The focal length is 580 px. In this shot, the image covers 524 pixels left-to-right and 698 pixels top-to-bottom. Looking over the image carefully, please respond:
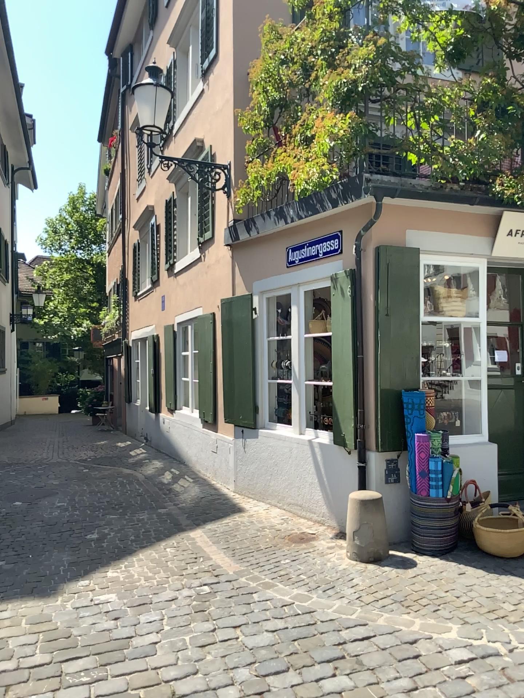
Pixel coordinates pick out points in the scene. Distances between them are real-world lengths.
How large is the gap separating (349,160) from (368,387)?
1.92 meters

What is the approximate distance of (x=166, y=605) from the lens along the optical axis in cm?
372

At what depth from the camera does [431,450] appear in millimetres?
4566

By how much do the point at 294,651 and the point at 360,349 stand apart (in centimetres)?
250

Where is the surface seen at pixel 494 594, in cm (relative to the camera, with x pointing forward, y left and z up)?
(373, -148, -159)

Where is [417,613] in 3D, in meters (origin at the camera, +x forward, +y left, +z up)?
(3.46, -0.92, -1.59)

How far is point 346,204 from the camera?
4965 millimetres

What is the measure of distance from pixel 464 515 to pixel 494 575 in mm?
559

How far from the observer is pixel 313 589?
385cm

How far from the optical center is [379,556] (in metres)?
4.38

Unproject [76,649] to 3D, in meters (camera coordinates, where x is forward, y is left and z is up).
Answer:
(3.22, 1.04, -1.68)

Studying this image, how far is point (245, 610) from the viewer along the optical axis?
3.59 metres

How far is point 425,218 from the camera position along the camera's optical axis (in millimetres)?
4977

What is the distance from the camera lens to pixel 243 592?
3859 mm

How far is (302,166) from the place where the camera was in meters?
4.83
